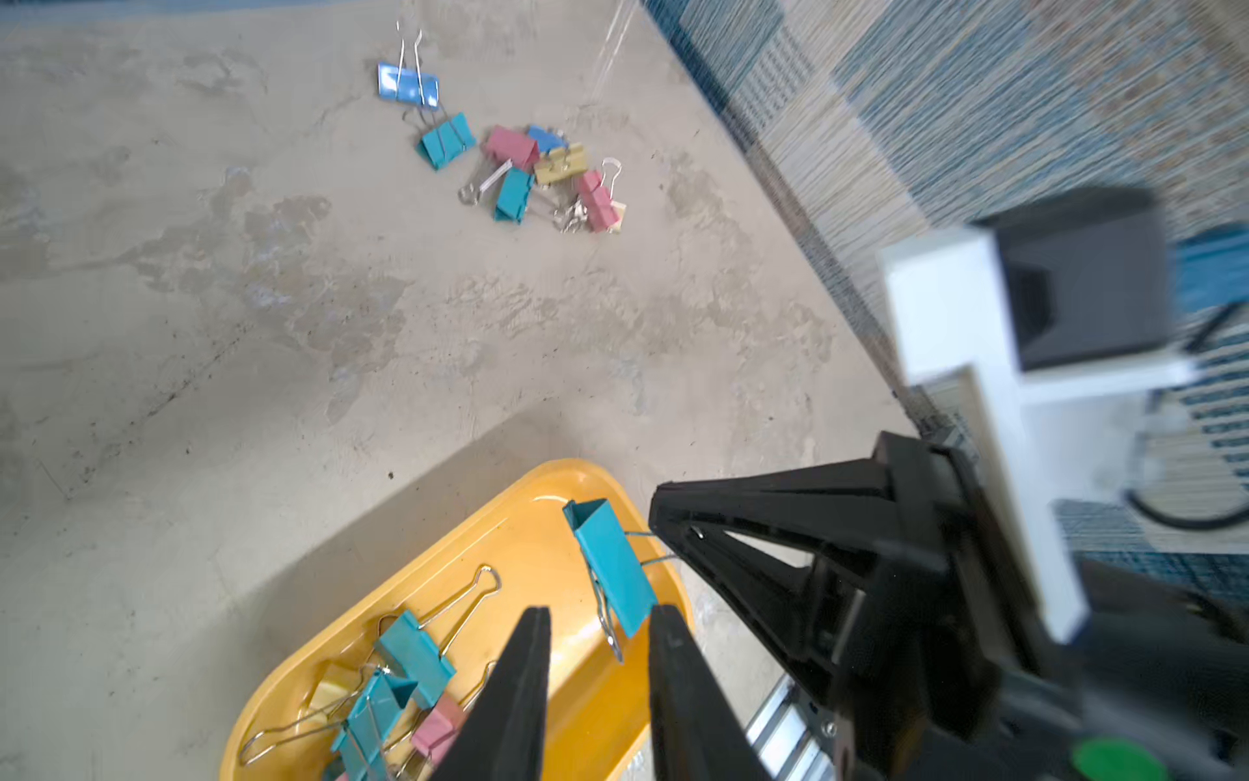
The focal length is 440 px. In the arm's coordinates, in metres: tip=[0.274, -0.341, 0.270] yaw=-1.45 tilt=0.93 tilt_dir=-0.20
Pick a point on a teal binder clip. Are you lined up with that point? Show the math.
Teal binder clip: at (518, 183)
Where the gripper would land if it went straight down: (605, 625)
Offset right in the image: about 0.005 m (as if seen from straight overhead; perspective puts the point's pixel left of the landing spot)
Offset up in the image: about 0.326 m
Image right, in the arm's axes = (cos(yaw), sin(yaw)) = (cos(-1.45), sin(-1.45)) = (0.121, -0.993)
Image up, in the arm's axes = (-sin(yaw), cos(yaw)) = (0.993, 0.121)
Move = offset right * image right + offset up * image up = 0.005 * (0.121, -0.993) + 0.326 * (0.993, 0.121) = (0.324, 0.034) m
New position = tip + move = (0.274, -0.341) + (0.324, 0.034) = (0.598, -0.307) m
Length of the move = sqrt(0.324^2 + 0.034^2) = 0.326 m
Lined up (within 0.02 m)? 0.326 >= 0.02, so no
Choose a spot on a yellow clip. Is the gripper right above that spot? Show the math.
Yellow clip: at (561, 164)
Where the gripper would land if it went straight down: (605, 625)
Offset right in the image: about 0.042 m (as if seen from straight overhead; perspective puts the point's pixel left of the landing spot)
Offset up in the image: about 0.345 m
Image right, in the arm's axes = (cos(yaw), sin(yaw)) = (cos(-1.45), sin(-1.45)) = (0.121, -0.993)
Image up, in the arm's axes = (-sin(yaw), cos(yaw)) = (0.993, 0.121)
Move = offset right * image right + offset up * image up = 0.042 * (0.121, -0.993) + 0.345 * (0.993, 0.121) = (0.348, 0.000) m
New position = tip + move = (0.274, -0.341) + (0.348, 0.000) = (0.622, -0.341) m
Length of the move = sqrt(0.348^2 + 0.000^2) = 0.348 m
Lined up (within 0.02 m)? 0.348 >= 0.02, so no
